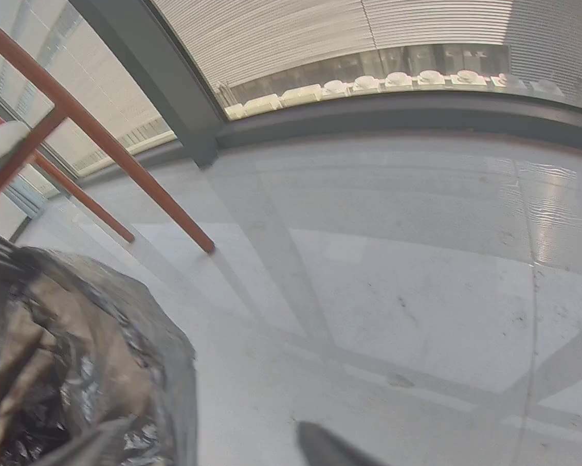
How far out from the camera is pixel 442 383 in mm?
249

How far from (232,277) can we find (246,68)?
0.487 m

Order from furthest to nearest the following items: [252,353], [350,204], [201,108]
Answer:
[201,108] → [350,204] → [252,353]

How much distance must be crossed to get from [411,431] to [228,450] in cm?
21.8

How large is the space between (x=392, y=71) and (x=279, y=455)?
64.9cm

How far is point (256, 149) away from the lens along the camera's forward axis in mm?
695

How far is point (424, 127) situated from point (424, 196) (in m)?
0.161

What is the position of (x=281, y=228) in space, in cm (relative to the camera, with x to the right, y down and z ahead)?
(-1.6, -0.8, 47.7)

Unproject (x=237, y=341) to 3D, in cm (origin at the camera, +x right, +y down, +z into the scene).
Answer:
(-7.3, 15.5, 35.6)

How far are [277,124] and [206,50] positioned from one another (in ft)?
0.812

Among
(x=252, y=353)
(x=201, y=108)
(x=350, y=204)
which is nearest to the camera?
(x=252, y=353)

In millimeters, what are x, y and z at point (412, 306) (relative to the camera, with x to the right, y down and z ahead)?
(152, 83, 318)

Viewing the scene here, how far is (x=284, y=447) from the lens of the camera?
0.807ft

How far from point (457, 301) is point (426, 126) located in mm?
332

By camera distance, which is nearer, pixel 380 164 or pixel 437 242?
pixel 437 242

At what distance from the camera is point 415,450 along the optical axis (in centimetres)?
21.2

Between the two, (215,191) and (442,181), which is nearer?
(442,181)

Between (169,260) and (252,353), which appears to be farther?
(169,260)

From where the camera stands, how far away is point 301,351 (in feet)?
1.054

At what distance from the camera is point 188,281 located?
1.536 ft

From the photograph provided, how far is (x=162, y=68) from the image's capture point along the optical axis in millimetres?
522

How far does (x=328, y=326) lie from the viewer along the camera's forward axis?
0.333 m

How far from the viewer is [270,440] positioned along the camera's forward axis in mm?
254
